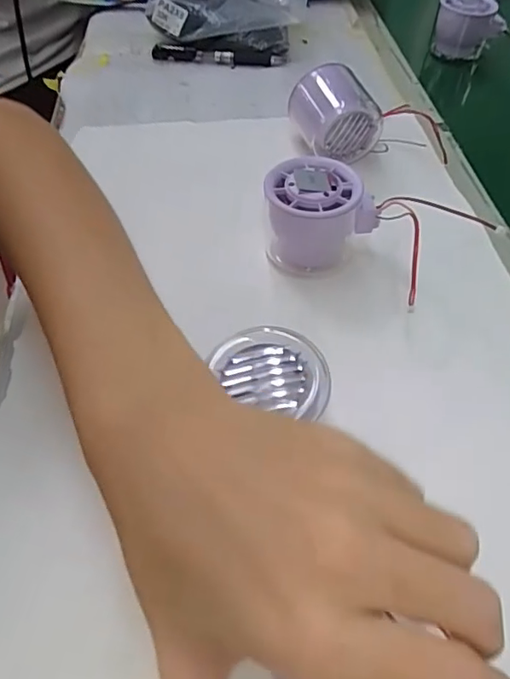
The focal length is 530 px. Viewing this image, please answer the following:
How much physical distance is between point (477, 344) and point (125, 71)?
0.421 meters

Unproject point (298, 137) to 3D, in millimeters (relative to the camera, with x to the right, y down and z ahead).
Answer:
(35, -165, 421)

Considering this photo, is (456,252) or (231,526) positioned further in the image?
(456,252)

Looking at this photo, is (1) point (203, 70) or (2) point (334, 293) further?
(1) point (203, 70)

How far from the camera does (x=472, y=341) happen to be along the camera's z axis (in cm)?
30.8

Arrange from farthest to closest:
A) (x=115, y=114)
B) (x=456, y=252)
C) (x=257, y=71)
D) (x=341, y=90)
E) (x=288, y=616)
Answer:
1. (x=257, y=71)
2. (x=115, y=114)
3. (x=341, y=90)
4. (x=456, y=252)
5. (x=288, y=616)

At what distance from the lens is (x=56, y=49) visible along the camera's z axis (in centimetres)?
88.9

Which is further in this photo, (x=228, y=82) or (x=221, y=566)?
(x=228, y=82)

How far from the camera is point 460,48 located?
538 mm

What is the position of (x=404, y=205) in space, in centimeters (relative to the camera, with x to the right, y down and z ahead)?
(8.7, -7.8, 30.3)

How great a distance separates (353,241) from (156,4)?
0.364 m

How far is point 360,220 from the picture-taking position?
32.7 cm

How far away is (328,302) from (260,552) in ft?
0.706

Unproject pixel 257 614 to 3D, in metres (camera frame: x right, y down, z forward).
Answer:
(0.001, 0.068, 0.137)

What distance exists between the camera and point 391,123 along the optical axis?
424mm

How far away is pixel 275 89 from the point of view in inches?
19.57

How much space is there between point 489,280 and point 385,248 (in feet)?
0.216

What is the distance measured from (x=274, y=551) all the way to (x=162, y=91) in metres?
0.466

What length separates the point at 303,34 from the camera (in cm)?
53.1

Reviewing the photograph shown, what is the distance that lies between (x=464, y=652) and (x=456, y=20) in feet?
1.955

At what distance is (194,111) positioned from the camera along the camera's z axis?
0.473 metres

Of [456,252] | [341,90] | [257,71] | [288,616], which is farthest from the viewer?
[257,71]

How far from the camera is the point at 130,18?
58.8cm
